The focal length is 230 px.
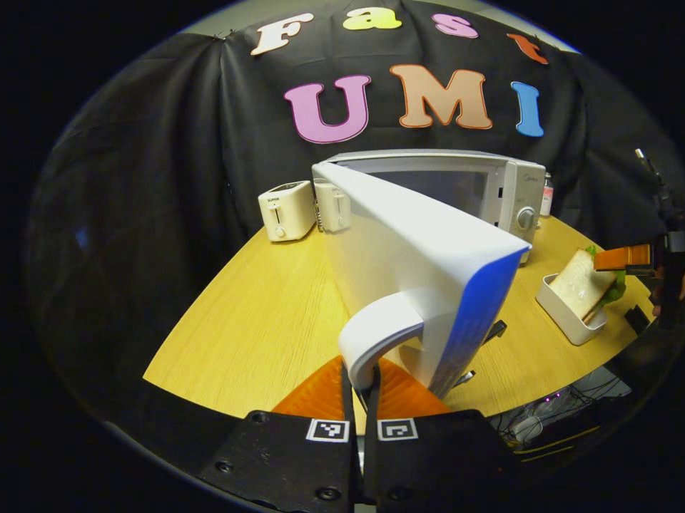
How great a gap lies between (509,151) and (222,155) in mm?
1122

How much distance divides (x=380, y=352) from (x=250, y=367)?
0.910ft

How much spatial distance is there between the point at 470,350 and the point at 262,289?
440 mm

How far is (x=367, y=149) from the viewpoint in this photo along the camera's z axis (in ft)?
2.349

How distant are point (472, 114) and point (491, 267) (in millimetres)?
859

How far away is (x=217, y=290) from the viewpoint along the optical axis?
0.483 m

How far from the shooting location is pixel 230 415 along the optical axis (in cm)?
20.0

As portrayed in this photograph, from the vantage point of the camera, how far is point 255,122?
26.86 inches

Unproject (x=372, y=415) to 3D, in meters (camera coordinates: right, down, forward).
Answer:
(0.011, 0.074, 0.072)

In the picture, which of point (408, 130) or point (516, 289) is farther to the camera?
point (408, 130)

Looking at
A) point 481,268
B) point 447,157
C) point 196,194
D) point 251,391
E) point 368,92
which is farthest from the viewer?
point 196,194

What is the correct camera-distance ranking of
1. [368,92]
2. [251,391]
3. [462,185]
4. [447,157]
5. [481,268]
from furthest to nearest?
[368,92]
[462,185]
[447,157]
[251,391]
[481,268]

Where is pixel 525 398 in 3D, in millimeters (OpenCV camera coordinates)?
(222, 201, 154)

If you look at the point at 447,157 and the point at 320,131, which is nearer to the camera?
the point at 447,157

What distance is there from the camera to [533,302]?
297 millimetres

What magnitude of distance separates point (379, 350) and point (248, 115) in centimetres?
95.8

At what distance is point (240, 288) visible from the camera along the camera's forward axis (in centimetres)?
47.9

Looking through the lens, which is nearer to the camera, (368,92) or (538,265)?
(538,265)

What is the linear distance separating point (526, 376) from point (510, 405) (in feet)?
0.181

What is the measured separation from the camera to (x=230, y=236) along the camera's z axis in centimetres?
86.6

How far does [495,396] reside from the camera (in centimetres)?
17.7

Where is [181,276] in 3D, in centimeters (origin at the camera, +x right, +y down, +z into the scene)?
(-57.0, 7.3, 65.3)

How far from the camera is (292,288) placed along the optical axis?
45.0 centimetres
